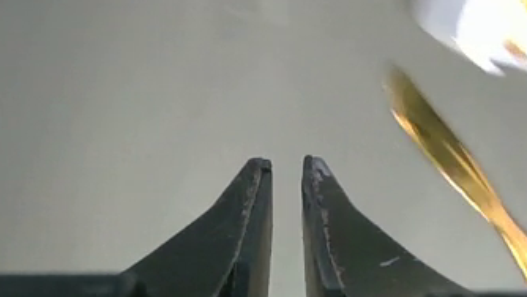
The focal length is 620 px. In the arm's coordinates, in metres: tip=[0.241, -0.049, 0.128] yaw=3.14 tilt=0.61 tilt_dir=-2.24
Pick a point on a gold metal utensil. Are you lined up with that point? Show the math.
Gold metal utensil: pixel (415, 114)
Spot straight below the gripper: (174, 36)
Error right in the picture ≈ 0.119 m
Error up in the picture ≈ -0.058 m
Picture right, in the arm's axes = (cos(yaw), sin(yaw)) = (cos(3.14), sin(3.14)) = (-1.000, 0.002)
Picture up, in the arm's axes = (-sin(yaw), cos(yaw)) = (-0.002, -1.000)
Move = error right * picture right + error up * picture up = 0.119 * (-1.000, 0.002) + (-0.058) * (-0.002, -1.000) = (-0.119, 0.058) m
Goal = tip + move = (0.241, -0.049) + (-0.119, 0.058) = (0.122, 0.009) m
Distance to move = sqrt((-0.119)^2 + 0.058^2) = 0.132 m
Lined up (within 0.02 m)? 0.132 >= 0.02, so no
